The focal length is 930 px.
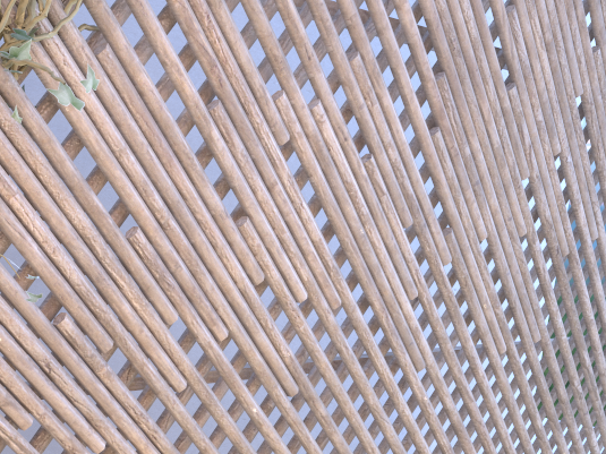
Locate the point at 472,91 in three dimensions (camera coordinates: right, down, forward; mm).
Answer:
(422, -302, 2830)

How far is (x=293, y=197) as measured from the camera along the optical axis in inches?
92.6

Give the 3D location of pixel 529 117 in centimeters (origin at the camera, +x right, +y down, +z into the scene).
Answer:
(61, -26, 305)

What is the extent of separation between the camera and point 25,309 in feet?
5.94

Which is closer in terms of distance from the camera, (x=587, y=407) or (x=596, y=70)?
(x=596, y=70)

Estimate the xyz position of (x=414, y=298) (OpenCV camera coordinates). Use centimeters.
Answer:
(30, 18, 272)

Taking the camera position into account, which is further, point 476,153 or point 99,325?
point 476,153

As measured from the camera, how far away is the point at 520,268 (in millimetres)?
3118

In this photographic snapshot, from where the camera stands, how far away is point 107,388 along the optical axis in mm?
1971

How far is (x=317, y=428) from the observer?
421 cm

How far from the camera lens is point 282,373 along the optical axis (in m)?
2.34

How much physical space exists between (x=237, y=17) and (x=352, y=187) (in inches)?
60.6

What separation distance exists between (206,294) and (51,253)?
1.36ft

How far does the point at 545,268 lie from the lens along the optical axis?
10.5 ft

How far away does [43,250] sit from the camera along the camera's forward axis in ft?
6.12

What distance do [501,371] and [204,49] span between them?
4.77 feet

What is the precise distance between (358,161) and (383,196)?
0.13 meters

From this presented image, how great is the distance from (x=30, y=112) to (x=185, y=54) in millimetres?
444

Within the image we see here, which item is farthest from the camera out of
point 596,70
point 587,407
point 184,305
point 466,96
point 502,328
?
point 587,407

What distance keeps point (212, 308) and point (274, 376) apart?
0.93ft

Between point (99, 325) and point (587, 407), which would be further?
point (587, 407)

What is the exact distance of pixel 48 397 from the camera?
1.84 meters

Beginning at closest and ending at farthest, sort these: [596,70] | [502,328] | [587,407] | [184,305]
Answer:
[184,305] → [502,328] → [596,70] → [587,407]
